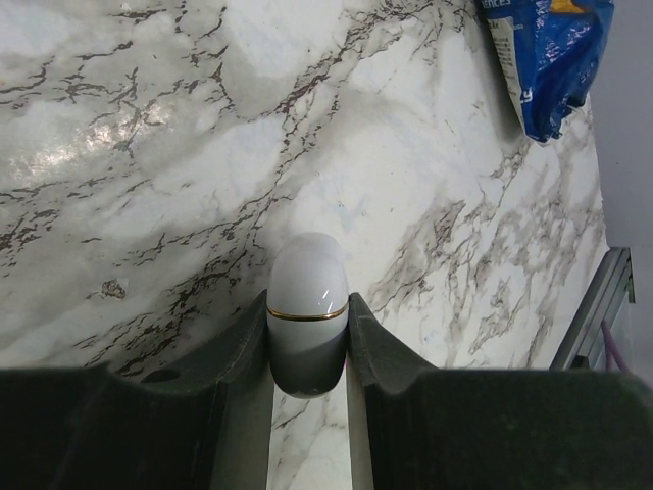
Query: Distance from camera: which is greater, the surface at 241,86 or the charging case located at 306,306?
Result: surface at 241,86
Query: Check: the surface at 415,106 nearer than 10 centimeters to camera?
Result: No
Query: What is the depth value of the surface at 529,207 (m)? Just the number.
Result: 0.328
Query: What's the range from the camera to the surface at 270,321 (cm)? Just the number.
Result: 11.4
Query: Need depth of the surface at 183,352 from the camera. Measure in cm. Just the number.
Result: 13.4
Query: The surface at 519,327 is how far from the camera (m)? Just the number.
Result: 0.323
